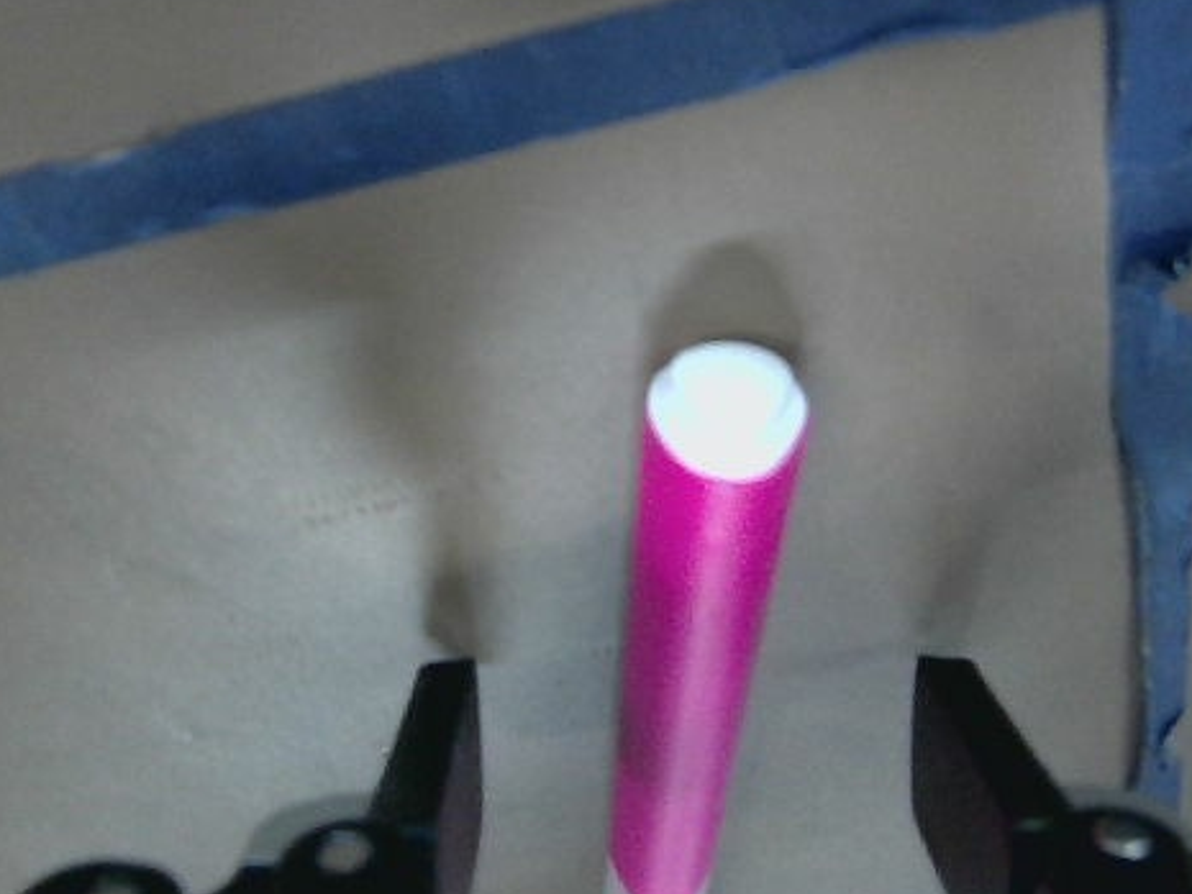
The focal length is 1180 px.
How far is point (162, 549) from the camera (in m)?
0.134
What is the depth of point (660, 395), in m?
0.113
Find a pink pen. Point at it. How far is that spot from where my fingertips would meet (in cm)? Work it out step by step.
Where the fingertips would meet: pixel (697, 732), depth ≈ 16.0 cm
Pink pen: pixel (724, 436), depth ≈ 10.9 cm
Forward = object depth - fingertip depth = 10.9 - 16.0 = -5.1 cm
Right of the fingertips ≈ -0.1 cm
Down from the fingertips ≈ -4.6 cm
Straight-line distance = sqrt(forward^2 + right^2 + down^2) = sqrt((-5.1)^2 + (-0.1)^2 + (-4.6)^2) = 6.9 cm
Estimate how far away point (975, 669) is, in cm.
14.8
